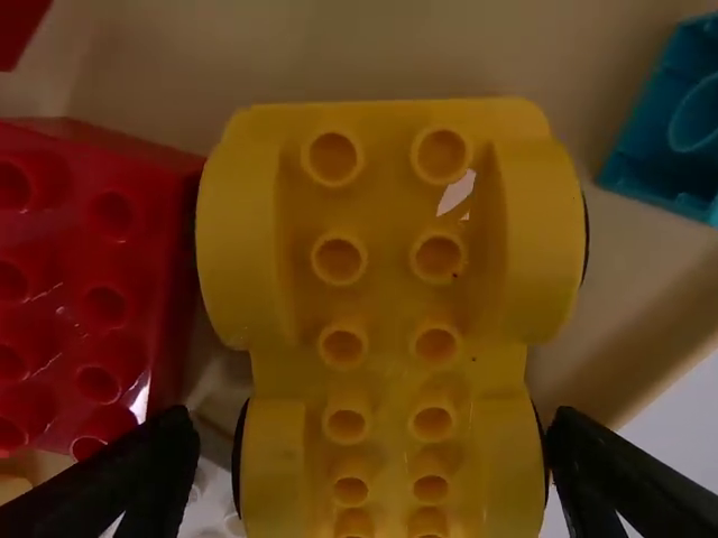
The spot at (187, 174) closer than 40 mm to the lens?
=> nope
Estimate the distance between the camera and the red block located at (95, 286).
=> About 73 mm from the camera.
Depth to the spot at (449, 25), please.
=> It's roughly 78 mm from the lens.
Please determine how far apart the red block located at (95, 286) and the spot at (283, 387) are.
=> Around 36 mm, point to point.
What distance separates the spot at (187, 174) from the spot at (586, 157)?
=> It's about 75 mm.
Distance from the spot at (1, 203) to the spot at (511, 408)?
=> Close to 92 mm.
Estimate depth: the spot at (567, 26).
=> Roughly 78 mm.
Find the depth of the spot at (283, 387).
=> It's 79 mm away.
